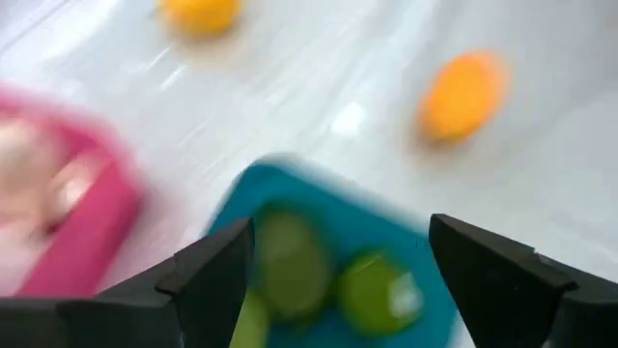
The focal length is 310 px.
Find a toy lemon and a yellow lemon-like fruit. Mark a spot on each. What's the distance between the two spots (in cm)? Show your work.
Toy lemon: pixel (464, 98), depth ~ 22.0 cm
Yellow lemon-like fruit: pixel (203, 17), depth ~ 27.0 cm
Offset in the image plane ~ 21.8 cm
Depth offset = 27.0 - 22.0 = 5.0 cm
Total distance = sqrt(offset in the image plane**2 + depth offset**2) = sqrt(21.8**2 + 5.0**2) = 22.4 cm
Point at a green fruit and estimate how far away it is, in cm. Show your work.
Position in the image: (380, 296)
Edges: (343, 312), (412, 277)
Apparent size = sqrt((412 - 343)**2 + (312 - 277)**2) = 77 px
Actual size ~ 4.3 cm
Depth = focal length * actual size / apparent size = 310 * 4.3 / 77 = 17.3 cm
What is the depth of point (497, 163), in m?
0.253
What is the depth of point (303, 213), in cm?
17.5
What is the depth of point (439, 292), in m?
0.165
